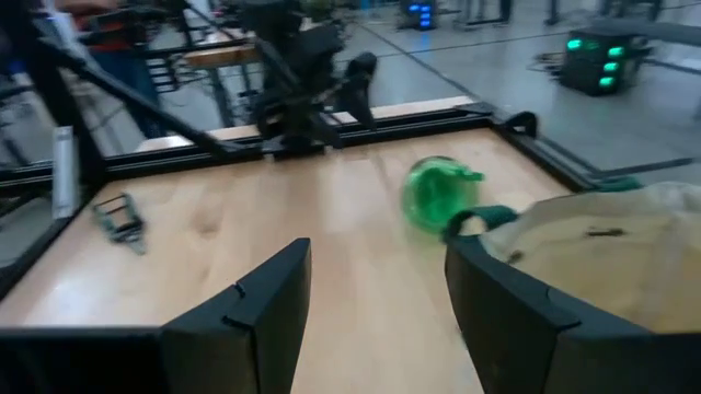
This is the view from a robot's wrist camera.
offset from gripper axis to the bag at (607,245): 16.7 cm to the right and 6.2 cm down
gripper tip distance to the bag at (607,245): 21.4 cm
